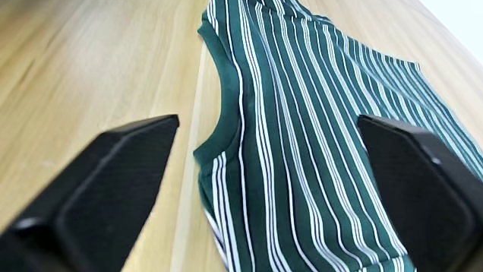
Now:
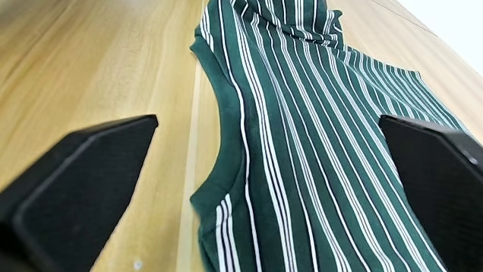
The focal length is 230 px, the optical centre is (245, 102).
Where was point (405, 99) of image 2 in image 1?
[400, 89]
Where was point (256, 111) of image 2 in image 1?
[253, 89]
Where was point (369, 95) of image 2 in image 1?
[363, 82]
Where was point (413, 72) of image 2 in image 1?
[413, 64]
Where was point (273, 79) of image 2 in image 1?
[271, 62]
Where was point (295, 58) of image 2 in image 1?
[294, 44]
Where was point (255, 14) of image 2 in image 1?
[260, 0]
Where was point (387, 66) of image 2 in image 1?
[386, 57]
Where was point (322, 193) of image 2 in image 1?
[305, 160]
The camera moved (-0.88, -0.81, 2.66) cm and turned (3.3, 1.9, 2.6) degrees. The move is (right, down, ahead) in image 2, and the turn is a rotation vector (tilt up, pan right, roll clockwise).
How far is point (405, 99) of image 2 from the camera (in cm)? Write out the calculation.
Match in image 1: (400, 89)
Lens distortion: small
With the camera's turn undone = (400, 89) rotated by (-3.3, -1.9, -2.6) degrees = (388, 96)
Shift in x = 388 - 405 = -17 px
Pixels from centre = 388 - 245 = 143 px
Depth = (focal length · move right - pixels from centre · move ahead) / shift = (230 · (-0.88) - 143 · 2.66) / (-17) = (-202.4 - 380.38) / (-17) = -582.78 / (-17) = 34.3 cm
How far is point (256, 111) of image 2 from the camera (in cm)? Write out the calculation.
Match in image 1: (253, 89)
Lens distortion: small
With the camera's turn undone = (253, 89) rotated by (-3.3, -1.9, -2.6) degrees = (245, 102)
Shift in x = 245 - 256 = -11 px
Pixels from centre = 245 - 245 = 0 px
Depth = (focal length · move right - pixels from centre · move ahead) / shift = (230 · (-0.88) - 0 · 2.66) / (-11) = (-202.4 - 0) / (-11) = -202.4 / (-11) = 18.4 cm
